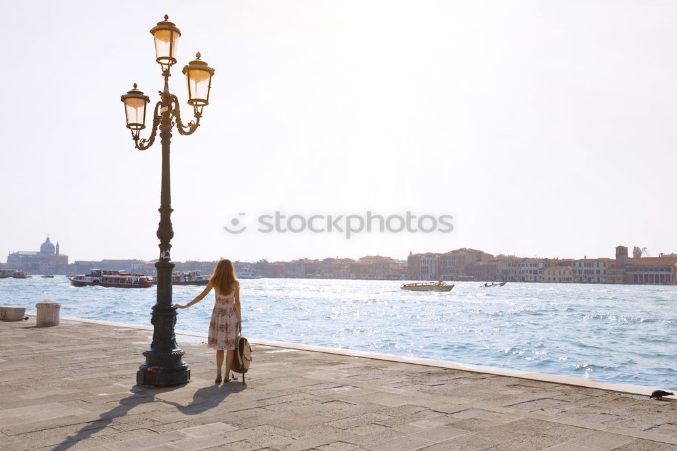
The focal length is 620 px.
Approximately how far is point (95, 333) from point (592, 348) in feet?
70.2

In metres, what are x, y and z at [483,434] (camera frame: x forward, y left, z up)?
(4.88, -1.15, -1.65)

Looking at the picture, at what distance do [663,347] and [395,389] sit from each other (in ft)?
82.5

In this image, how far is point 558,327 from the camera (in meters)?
36.8

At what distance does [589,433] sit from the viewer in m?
4.91

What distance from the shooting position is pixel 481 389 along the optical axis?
6.77 meters

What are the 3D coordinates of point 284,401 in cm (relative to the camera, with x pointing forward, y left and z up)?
(608, 53, -174)

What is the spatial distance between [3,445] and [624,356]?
24.1 metres

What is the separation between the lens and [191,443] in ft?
14.9

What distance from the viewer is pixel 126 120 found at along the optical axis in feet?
25.7

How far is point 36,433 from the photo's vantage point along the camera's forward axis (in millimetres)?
4832

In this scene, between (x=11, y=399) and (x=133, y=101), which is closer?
(x=11, y=399)

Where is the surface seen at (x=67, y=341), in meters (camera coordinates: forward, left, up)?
(11.40, 5.01, -2.14)

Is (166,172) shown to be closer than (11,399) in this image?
No

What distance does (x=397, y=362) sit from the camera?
8875mm

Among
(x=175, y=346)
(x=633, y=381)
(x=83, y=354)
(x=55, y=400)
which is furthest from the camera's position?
(x=633, y=381)

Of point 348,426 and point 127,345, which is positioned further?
point 127,345

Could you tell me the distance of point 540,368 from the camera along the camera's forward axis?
2047 centimetres

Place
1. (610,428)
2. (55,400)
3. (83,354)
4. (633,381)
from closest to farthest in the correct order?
(610,428), (55,400), (83,354), (633,381)

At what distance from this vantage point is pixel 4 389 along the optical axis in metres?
6.68

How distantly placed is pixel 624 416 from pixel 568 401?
70 cm

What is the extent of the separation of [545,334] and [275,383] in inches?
1095

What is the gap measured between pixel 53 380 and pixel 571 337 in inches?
1129
